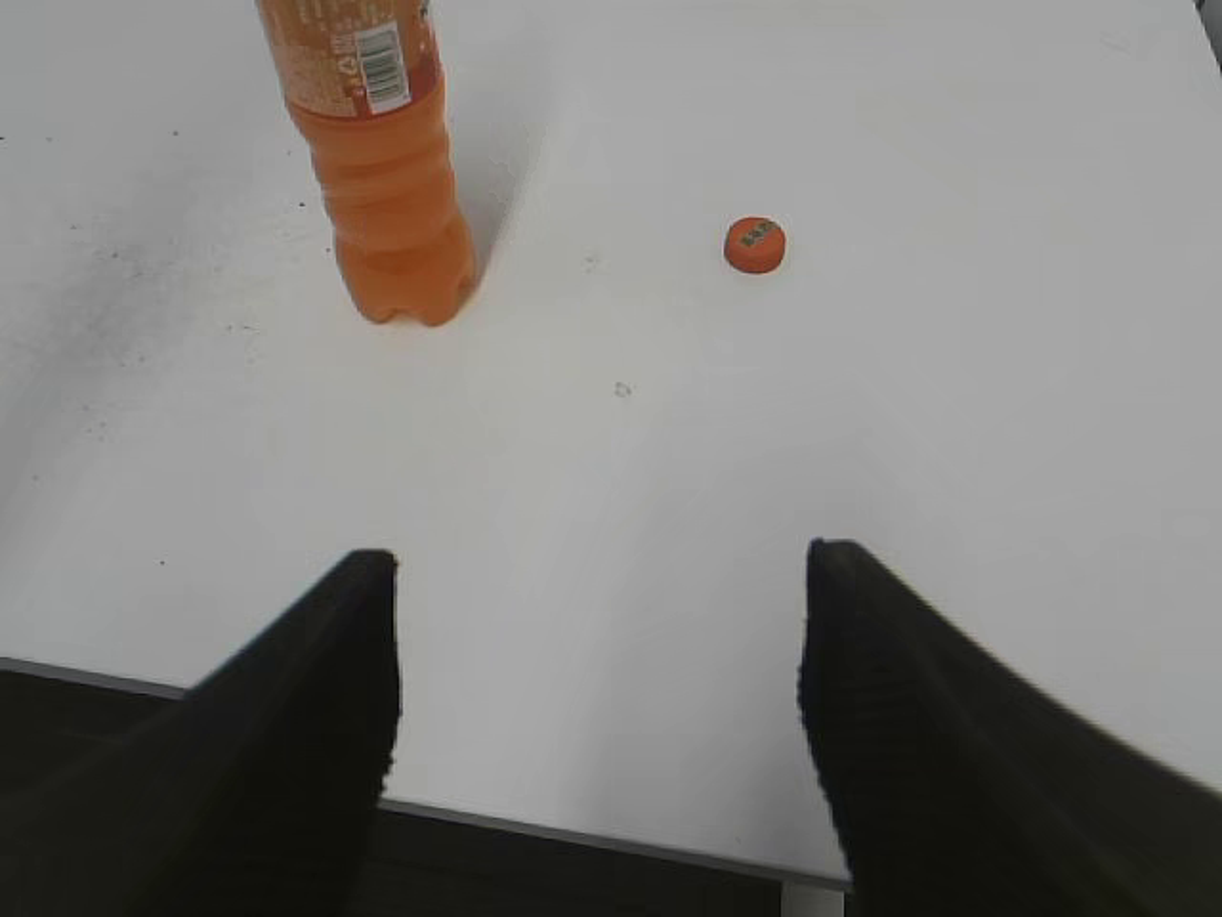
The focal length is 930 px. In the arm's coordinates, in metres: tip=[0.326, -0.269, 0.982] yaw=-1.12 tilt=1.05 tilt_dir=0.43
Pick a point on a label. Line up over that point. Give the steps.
Label: at (354, 58)
Going straight down, the gripper lands at: (568, 912)
Error right in the picture ≈ -0.082 m
Error up in the picture ≈ 0.256 m
Picture right, in the arm's axes = (cos(yaw), sin(yaw)) = (cos(-1.12), sin(-1.12)) = (0.436, -0.900)
Picture up, in the arm's axes = (-sin(yaw), cos(yaw)) = (0.900, 0.436)
Move = error right · picture right + error up · picture up = -0.082 · (0.436, -0.900) + 0.256 · (0.900, 0.436) = (0.195, 0.185) m
New position = tip + move = (0.326, -0.269) + (0.195, 0.185) = (0.521, -0.084) m
Length of the move = √(0.195² + 0.185²) = 0.269 m
Lined up before the move (within 0.02 m)? 0.269 ≥ 0.02, so no
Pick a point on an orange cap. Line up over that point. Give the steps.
Orange cap: at (757, 239)
Going straight down, the gripper lands at: (568, 912)
Error right in the picture ≈ 0.090 m
Error up in the picture ≈ 0.292 m
Picture right, in the arm's axes = (cos(yaw), sin(yaw)) = (cos(-1.12), sin(-1.12)) = (0.436, -0.900)
Picture up, in the arm's axes = (-sin(yaw), cos(yaw)) = (0.900, 0.436)
Move = error right · picture right + error up · picture up = 0.090 · (0.436, -0.900) + 0.292 · (0.900, 0.436) = (0.302, 0.046) m
New position = tip + move = (0.326, -0.269) + (0.302, 0.046) = (0.628, -0.223) m
Length of the move = √(0.302² + 0.046²) = 0.305 m
Lined up before the move (within 0.02 m)? 0.305 ≥ 0.02, so no
